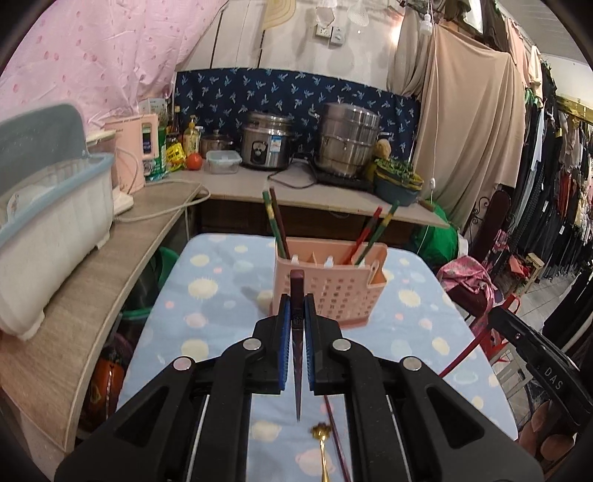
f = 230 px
Depth to the pink kettle @ (135, 148), please. Measure in inches.
21.1 inches
Estimate the true distance between the pink perforated utensil holder @ (333, 287) and the surface at (328, 219). Measure in inches.
24.8 inches
distance the steel steamer pot @ (348, 136) and the loose maroon chopstick @ (335, 434)
Measure in inches.
38.0 inches
How much extra depth does the rice cooker @ (267, 141) have over the loose maroon chopstick @ (335, 434), in inches?
27.6 inches
Please tell me the depth of the pink perforated utensil holder @ (333, 287) as seen from the camera. Measure in inches.
12.9 inches
the steel steamer pot @ (348, 136) vs the surface at (325, 293), which is further away
the steel steamer pot @ (348, 136)
checking depth order, the surface at (328, 219) or the surface at (329, 306) nearer the camera?
the surface at (329, 306)
